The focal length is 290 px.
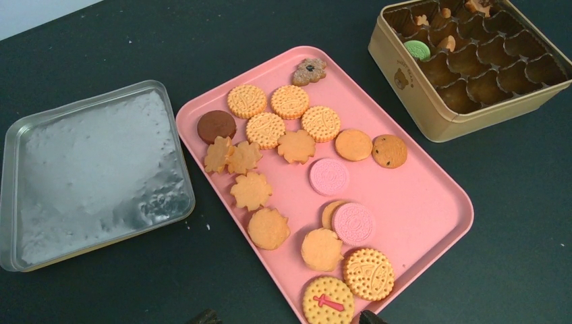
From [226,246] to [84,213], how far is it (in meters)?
0.15

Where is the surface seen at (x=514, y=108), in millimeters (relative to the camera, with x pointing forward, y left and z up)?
(328, -255, 63)

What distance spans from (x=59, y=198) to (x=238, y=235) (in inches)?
7.73

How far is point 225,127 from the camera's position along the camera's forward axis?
33.5cm

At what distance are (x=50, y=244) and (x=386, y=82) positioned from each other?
0.43 m

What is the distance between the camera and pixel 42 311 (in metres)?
0.27

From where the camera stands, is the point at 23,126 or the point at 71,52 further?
the point at 71,52

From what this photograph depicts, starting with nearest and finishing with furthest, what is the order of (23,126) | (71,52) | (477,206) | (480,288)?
1. (480,288)
2. (477,206)
3. (23,126)
4. (71,52)

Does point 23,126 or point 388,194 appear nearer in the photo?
point 388,194

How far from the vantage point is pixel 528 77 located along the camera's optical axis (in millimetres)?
345

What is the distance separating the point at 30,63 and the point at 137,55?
14.3 centimetres

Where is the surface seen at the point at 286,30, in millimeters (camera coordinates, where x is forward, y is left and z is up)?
(431, 3, 198)

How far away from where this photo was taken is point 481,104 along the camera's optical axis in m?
0.33

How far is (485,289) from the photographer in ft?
0.94

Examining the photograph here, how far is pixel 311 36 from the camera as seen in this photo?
0.43 metres

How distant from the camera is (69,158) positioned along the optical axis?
330 millimetres

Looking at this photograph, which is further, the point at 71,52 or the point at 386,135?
the point at 71,52

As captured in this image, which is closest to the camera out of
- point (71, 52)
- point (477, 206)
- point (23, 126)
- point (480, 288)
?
point (480, 288)

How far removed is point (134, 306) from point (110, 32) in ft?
1.23

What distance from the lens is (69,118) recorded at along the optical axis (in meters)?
0.35

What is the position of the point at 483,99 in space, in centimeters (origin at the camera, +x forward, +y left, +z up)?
(34.0, -22.8, 7.6)

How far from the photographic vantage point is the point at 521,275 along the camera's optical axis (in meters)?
0.29

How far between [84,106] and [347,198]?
33.5 cm
